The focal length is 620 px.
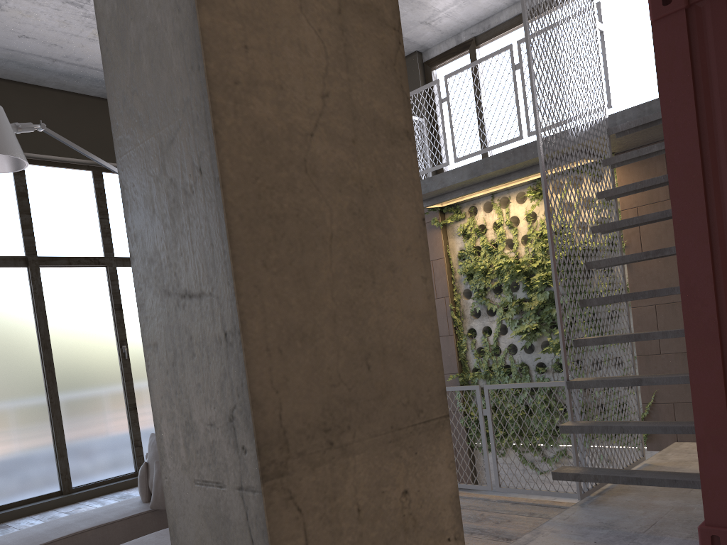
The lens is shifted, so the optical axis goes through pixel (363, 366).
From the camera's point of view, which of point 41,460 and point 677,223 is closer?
point 677,223

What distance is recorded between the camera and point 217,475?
3.61 feet

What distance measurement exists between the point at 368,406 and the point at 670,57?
3.01m

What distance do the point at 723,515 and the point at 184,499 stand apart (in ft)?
10.1

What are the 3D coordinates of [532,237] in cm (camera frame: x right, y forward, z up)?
(198, 729, 151)

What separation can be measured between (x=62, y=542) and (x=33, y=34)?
534 centimetres

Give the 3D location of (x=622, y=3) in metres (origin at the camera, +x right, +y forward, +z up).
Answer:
(2.64, 6.36, 3.71)

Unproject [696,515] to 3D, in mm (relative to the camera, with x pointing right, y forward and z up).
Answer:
(2192, 4102, -984)

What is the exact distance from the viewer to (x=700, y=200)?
3.16m

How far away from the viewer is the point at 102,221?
27.1ft

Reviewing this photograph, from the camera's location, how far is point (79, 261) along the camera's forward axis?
7976 mm

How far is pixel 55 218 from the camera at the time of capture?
25.8 feet

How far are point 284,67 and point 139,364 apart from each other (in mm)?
8004

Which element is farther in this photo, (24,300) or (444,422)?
(24,300)

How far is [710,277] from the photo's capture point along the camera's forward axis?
3173 mm

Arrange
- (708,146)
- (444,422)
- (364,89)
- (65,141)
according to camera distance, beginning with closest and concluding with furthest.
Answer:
(364,89) → (444,422) → (708,146) → (65,141)

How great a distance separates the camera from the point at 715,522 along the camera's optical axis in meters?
3.29

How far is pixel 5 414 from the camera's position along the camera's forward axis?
7311mm

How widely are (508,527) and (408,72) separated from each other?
613 centimetres

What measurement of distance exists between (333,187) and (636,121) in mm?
5038

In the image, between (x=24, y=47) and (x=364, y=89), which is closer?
(x=364, y=89)

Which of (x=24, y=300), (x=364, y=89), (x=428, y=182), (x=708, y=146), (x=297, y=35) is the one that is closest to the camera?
(x=297, y=35)

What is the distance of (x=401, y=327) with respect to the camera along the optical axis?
4.23 feet
